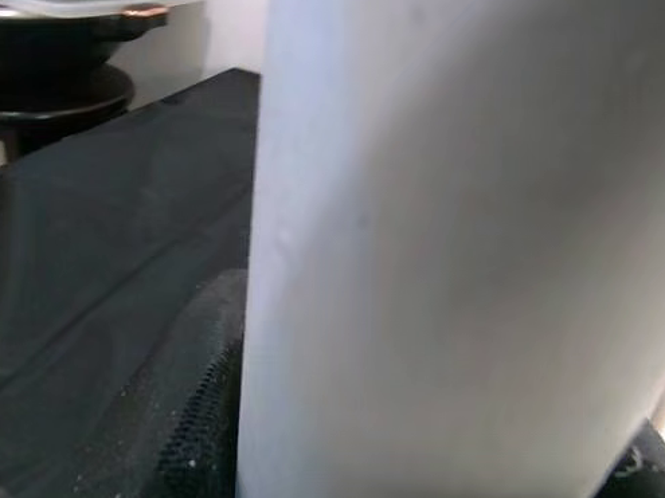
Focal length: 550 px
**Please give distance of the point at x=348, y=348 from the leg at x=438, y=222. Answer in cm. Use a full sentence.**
The Euclidean distance from the point at x=348, y=348 to the leg at x=438, y=222 measures 1.7 cm.

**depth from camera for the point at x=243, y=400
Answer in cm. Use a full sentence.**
From the viewpoint of this photo, the point at x=243, y=400 is 6.2 cm away.

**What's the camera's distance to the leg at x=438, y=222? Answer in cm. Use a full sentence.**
The camera's distance to the leg at x=438, y=222 comes out to 5.0 cm.

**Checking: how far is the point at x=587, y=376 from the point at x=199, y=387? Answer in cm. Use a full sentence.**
The distance of the point at x=587, y=376 from the point at x=199, y=387 is about 4.3 cm.

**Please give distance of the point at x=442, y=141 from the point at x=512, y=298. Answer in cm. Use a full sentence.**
The point at x=442, y=141 and the point at x=512, y=298 are 1.8 cm apart.

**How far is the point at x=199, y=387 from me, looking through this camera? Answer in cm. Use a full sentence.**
From the lens, the point at x=199, y=387 is about 6.3 cm away.

